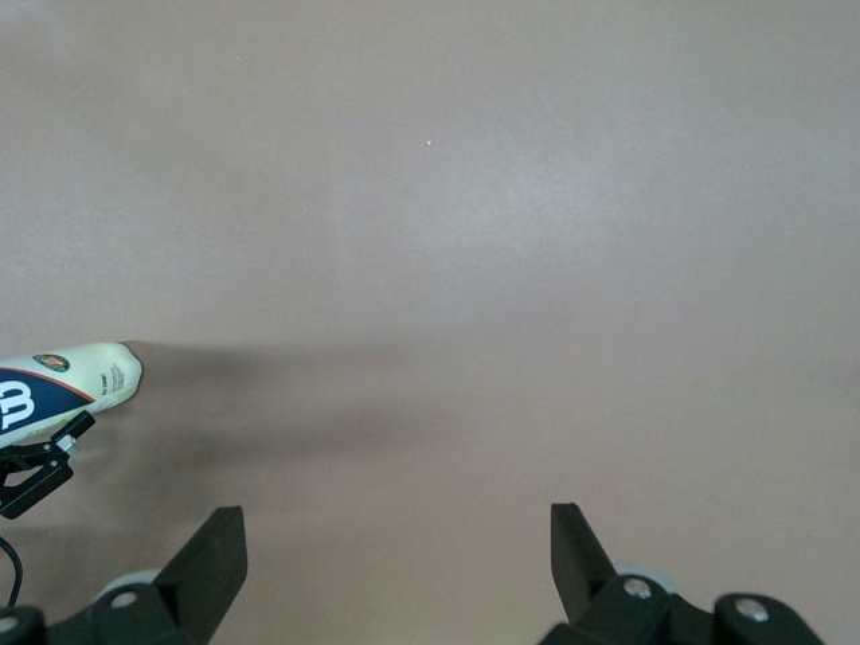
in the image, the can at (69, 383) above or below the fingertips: above
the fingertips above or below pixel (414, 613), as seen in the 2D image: above
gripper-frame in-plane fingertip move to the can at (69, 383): 31.8 centimetres left, 2.9 centimetres down
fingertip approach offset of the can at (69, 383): 30.7 centimetres
